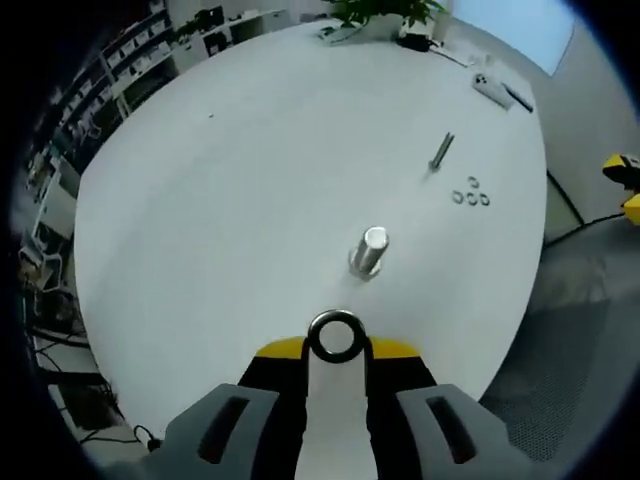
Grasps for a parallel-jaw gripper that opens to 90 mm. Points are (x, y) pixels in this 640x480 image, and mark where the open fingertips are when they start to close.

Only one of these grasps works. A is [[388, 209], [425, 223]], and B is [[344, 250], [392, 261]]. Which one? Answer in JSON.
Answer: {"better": "B", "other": "misses"}

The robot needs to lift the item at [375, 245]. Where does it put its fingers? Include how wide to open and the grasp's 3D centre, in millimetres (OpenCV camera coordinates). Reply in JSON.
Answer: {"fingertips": [[336, 230], [403, 274]], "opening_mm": 67, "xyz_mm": [29, 7, 170]}

